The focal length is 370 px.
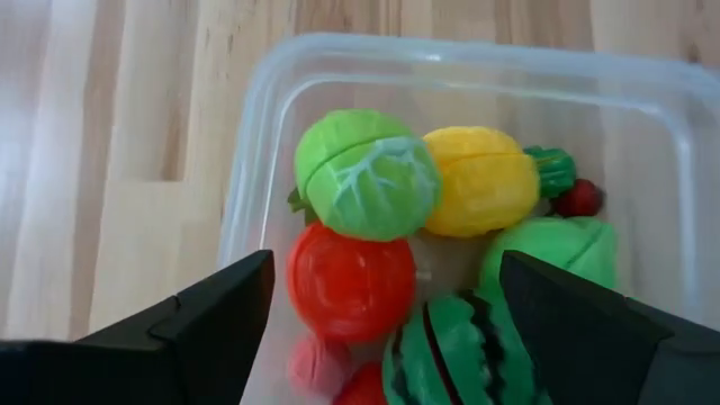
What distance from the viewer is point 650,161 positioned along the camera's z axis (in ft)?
0.619

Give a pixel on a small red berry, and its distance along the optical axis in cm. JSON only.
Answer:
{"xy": [579, 199], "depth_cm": 15.9}

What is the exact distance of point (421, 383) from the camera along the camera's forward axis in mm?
129

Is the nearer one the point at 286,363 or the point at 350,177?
the point at 350,177

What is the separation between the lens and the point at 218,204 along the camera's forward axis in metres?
0.194

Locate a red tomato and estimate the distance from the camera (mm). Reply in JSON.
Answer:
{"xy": [349, 280], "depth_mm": 138}

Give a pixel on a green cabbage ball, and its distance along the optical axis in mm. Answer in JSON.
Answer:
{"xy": [367, 174], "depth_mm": 118}

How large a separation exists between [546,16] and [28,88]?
0.299m

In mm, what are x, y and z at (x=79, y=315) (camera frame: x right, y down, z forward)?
(-148, 57, 188)

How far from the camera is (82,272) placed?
0.191 meters

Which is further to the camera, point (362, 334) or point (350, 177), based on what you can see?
point (362, 334)

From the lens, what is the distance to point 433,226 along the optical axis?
0.495 feet

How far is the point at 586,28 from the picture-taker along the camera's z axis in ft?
0.662

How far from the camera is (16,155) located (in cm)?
20.2

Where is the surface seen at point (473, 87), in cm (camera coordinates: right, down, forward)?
(6.0, -6.5, 19.9)

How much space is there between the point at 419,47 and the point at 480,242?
113 mm

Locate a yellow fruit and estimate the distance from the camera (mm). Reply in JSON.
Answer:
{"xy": [484, 179], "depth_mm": 141}

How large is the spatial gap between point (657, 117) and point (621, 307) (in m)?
0.175

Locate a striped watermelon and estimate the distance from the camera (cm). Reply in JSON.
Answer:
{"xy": [450, 349], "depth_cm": 12.9}

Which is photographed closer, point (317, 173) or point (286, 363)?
point (317, 173)

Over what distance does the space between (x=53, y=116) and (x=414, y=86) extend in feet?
0.673

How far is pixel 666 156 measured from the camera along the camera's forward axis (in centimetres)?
18.9
